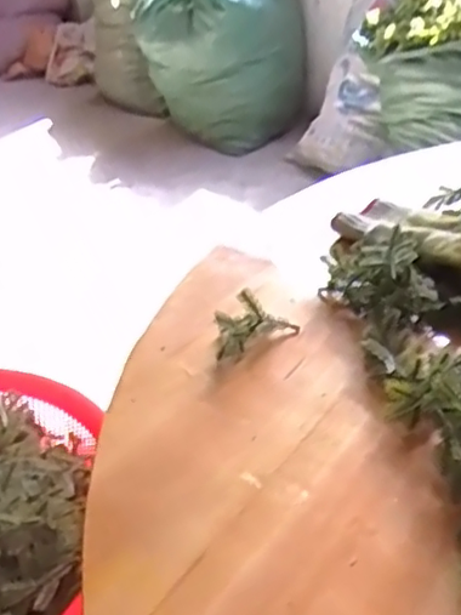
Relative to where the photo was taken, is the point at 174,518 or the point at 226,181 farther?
the point at 226,181

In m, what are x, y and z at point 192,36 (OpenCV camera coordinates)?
(-0.138, -0.982, 2.556)

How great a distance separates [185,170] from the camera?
2.718m

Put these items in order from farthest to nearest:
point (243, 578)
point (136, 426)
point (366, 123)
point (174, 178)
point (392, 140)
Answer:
point (174, 178)
point (366, 123)
point (392, 140)
point (136, 426)
point (243, 578)

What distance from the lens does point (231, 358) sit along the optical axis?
1.806 feet

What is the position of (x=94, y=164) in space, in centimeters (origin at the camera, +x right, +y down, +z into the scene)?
(-51.7, -54.2, 266.8)

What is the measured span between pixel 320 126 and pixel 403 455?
7.037ft

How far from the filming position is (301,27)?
276.2cm

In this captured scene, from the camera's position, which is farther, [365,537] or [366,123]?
[366,123]

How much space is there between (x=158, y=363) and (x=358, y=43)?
199.2 centimetres

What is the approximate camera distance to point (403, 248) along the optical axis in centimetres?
58.0

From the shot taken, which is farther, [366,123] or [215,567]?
[366,123]

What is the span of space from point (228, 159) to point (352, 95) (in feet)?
1.713

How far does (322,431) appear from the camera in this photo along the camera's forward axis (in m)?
0.485

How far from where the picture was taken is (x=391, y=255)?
0.571 meters

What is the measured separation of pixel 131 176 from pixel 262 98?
0.596 metres

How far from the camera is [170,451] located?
0.468m

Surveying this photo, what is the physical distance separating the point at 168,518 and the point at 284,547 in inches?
2.93

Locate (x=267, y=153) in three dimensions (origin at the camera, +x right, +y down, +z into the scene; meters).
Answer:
(0.144, -0.595, 2.702)

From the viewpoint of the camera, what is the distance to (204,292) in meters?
0.632

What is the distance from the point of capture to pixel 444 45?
1935 mm

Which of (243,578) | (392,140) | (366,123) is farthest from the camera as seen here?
(366,123)

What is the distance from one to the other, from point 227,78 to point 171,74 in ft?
0.735
